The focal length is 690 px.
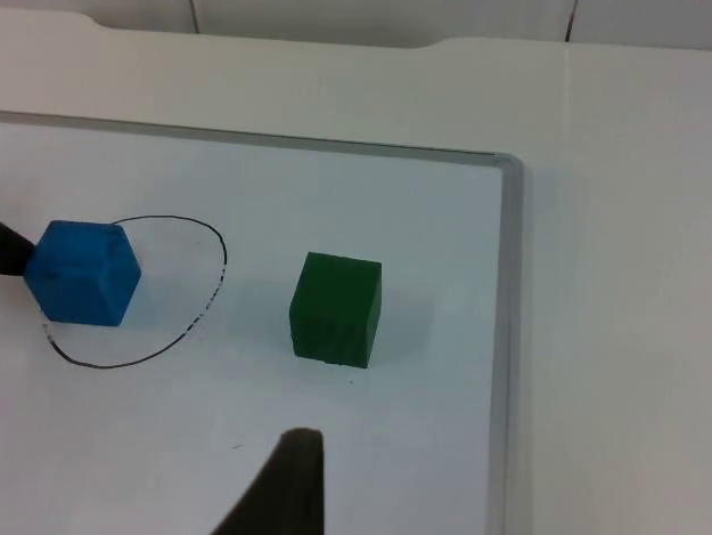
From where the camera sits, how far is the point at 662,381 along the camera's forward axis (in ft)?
1.395

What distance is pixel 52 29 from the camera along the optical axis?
2.444 ft

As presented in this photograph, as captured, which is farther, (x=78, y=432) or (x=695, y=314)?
(x=695, y=314)

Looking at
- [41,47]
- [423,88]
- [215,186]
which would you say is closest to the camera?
[215,186]

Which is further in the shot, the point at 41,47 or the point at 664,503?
the point at 41,47

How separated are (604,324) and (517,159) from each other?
17.5 centimetres

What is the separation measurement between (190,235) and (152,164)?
3.75 inches

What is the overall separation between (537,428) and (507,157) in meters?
0.251

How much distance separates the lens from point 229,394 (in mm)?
425

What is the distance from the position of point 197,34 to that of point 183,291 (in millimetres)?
355

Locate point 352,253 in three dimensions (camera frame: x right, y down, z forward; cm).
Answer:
(-0.2, -1.0, 50.5)

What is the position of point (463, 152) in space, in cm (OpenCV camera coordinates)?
(8.9, -9.6, 58.1)

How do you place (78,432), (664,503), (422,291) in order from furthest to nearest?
1. (422,291)
2. (78,432)
3. (664,503)

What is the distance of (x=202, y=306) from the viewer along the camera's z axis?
47.4cm

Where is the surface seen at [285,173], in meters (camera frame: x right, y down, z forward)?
(-0.058, -0.076, 0.569)

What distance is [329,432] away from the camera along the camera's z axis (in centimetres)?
40.4

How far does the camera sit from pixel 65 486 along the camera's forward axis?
38.7 centimetres

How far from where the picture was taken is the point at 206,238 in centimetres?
51.9

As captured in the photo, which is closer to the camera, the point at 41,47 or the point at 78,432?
the point at 78,432

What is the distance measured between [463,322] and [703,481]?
16.4 centimetres

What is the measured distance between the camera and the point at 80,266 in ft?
1.416

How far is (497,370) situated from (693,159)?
0.275 meters

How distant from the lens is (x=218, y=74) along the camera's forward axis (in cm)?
67.6
